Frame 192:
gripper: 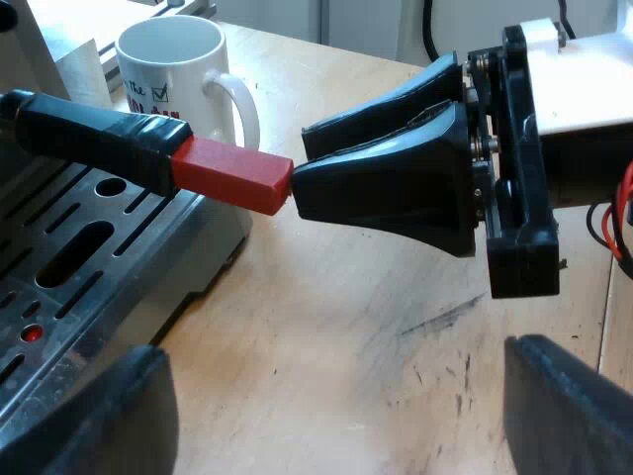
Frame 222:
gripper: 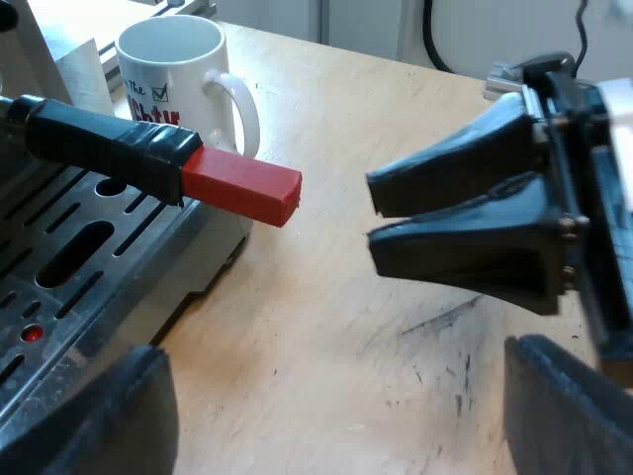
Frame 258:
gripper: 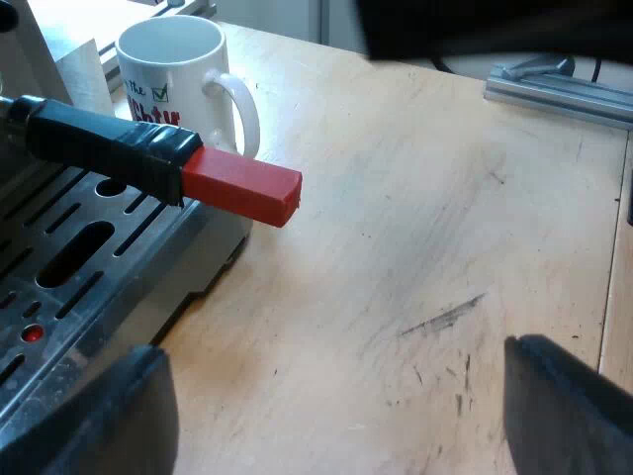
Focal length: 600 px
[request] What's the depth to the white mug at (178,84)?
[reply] 43.4 centimeters or so.
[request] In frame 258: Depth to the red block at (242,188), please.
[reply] 23.8 centimeters.
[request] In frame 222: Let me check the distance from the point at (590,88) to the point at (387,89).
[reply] Around 38.4 centimeters.
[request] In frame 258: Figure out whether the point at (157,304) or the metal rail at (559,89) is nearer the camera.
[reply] The point at (157,304) is closer to the camera.
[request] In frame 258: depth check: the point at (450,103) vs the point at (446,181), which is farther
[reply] The point at (450,103), it's more distant.
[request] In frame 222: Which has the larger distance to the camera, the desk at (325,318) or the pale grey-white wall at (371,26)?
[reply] the pale grey-white wall
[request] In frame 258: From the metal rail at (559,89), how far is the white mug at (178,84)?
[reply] roughly 34.9 centimeters
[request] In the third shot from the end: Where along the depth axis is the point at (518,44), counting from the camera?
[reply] It's 21.1 centimeters away.
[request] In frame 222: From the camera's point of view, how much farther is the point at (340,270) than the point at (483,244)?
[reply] That's about 19.8 centimeters.
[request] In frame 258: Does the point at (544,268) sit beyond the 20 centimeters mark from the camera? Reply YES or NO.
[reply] YES
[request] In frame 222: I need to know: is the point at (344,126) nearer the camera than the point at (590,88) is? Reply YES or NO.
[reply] NO
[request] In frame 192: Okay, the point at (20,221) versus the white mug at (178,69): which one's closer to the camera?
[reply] That's the point at (20,221).
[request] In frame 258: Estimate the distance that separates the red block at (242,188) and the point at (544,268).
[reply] About 26.5 centimeters.
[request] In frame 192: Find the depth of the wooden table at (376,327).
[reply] That's 38.2 centimeters.
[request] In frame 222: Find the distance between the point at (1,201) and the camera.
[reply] Its depth is about 37.1 centimeters.
